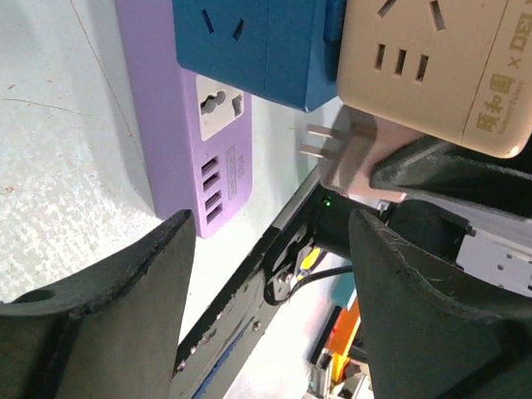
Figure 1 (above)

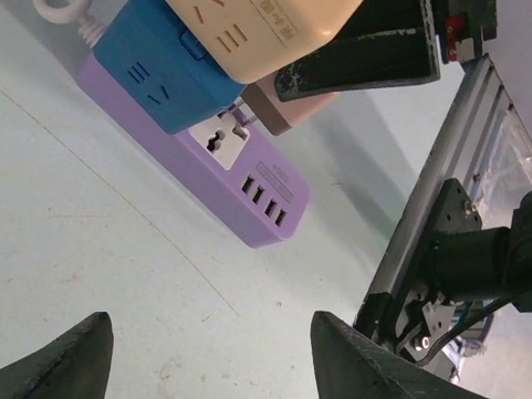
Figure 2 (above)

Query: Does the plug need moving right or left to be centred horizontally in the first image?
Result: Left.
